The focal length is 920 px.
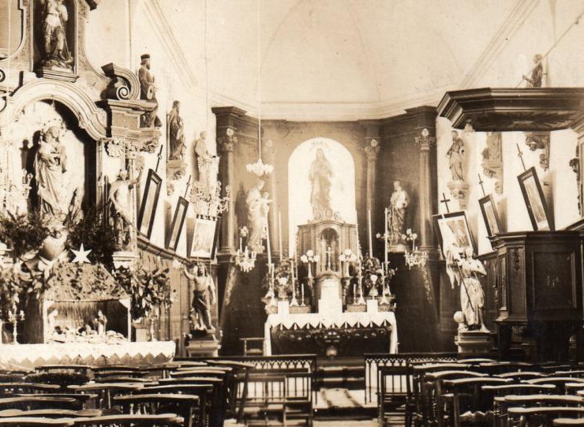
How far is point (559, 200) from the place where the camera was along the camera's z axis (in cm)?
1431

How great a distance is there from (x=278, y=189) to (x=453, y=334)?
18.3 feet

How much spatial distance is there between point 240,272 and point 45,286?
30.6 ft

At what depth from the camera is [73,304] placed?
42.0ft

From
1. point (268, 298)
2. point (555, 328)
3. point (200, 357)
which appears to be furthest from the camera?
point (268, 298)

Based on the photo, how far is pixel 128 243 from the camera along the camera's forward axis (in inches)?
526

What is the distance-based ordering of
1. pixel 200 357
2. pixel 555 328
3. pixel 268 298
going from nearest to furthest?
pixel 555 328, pixel 200 357, pixel 268 298

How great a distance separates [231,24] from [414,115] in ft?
16.2

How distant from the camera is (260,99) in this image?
880 inches

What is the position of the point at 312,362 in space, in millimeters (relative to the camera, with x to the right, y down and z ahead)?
(283, 2005, 12316)

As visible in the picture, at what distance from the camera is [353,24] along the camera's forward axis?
2157cm

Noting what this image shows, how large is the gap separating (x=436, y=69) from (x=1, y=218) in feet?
38.9

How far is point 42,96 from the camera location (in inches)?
516

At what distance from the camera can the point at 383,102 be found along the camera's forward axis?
2250cm

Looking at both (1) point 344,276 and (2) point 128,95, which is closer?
(2) point 128,95

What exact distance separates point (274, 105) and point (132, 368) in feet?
45.0

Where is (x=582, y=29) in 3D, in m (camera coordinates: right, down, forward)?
(4.09, -2.59, 12.86)

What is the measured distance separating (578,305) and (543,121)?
261 cm

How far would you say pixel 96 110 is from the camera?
13.5 m

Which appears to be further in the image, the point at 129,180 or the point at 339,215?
the point at 339,215

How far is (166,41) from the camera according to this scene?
56.2 ft

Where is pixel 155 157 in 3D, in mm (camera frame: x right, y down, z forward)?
(-2361, -973, 15984)

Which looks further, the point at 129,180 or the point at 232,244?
the point at 232,244
